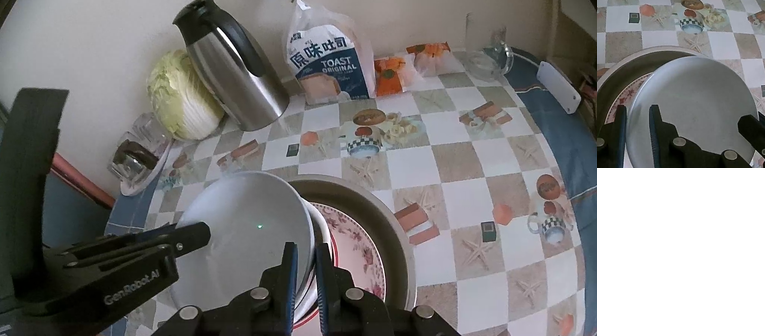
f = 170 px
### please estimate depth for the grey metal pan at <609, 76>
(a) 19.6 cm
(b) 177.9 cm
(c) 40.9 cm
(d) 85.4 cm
(a)

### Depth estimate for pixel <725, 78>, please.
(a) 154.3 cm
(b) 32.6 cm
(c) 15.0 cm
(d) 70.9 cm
(c)

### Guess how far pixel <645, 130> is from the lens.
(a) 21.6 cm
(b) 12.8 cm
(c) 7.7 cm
(b)

